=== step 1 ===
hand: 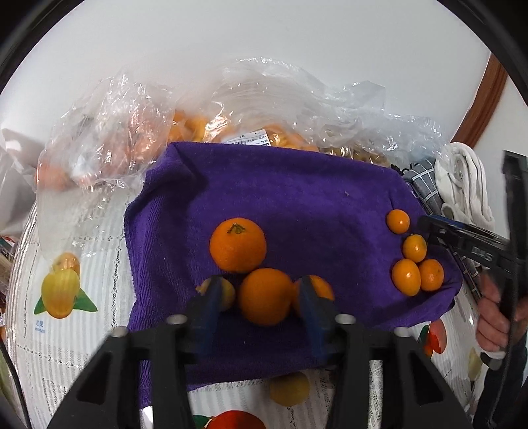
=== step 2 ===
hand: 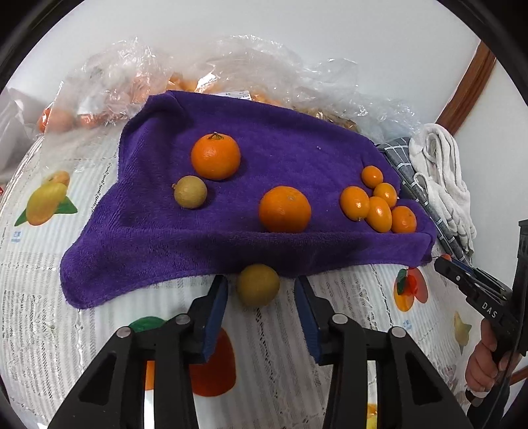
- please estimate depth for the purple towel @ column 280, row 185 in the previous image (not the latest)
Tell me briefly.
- The depth is 22.8cm.
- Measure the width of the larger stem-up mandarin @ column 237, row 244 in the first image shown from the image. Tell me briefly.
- I'd put it at 4.1cm.
